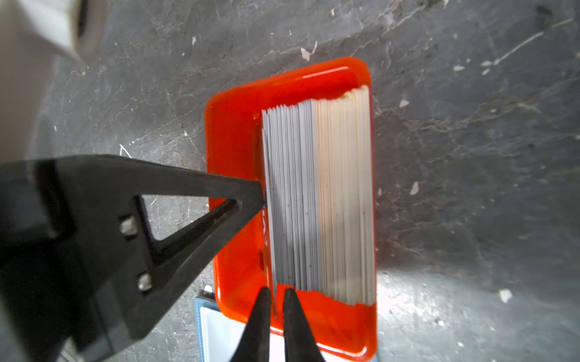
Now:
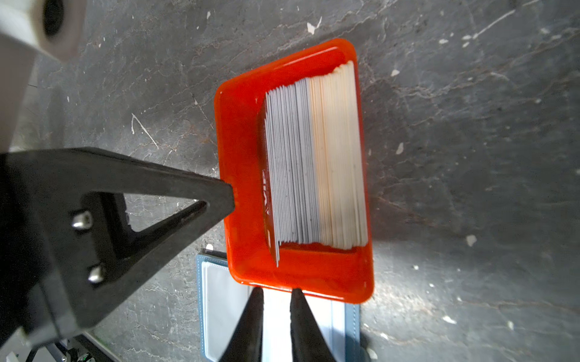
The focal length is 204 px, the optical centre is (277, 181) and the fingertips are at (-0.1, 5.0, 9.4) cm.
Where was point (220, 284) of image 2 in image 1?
[221, 333]
